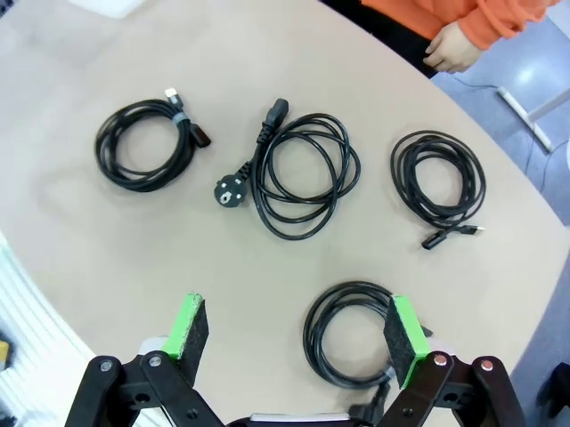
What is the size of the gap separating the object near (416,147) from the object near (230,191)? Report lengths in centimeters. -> 5
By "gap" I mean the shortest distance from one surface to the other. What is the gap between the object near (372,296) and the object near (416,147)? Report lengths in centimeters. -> 7
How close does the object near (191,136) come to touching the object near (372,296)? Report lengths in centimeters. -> 21
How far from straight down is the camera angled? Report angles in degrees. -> 11
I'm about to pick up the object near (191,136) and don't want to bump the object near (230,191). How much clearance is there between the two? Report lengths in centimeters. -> 5
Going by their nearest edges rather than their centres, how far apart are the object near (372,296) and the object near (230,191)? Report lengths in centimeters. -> 6
